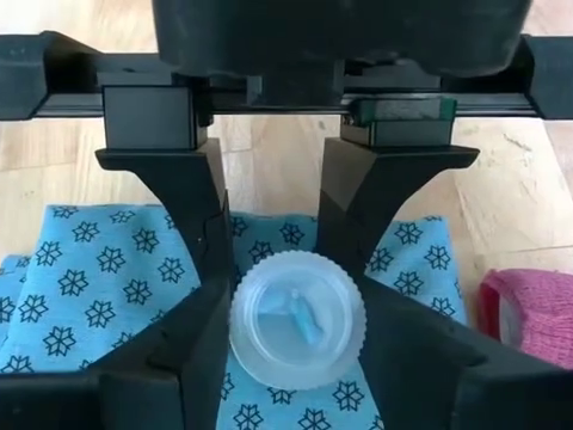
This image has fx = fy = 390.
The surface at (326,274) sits 0.109 metres from the camera.
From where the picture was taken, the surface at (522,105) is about 0.114 metres away.
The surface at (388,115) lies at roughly 0.115 metres from the camera.
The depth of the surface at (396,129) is 0.117 metres.
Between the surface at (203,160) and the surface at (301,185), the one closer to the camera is the surface at (203,160).
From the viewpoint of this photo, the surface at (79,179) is 0.199 metres away.
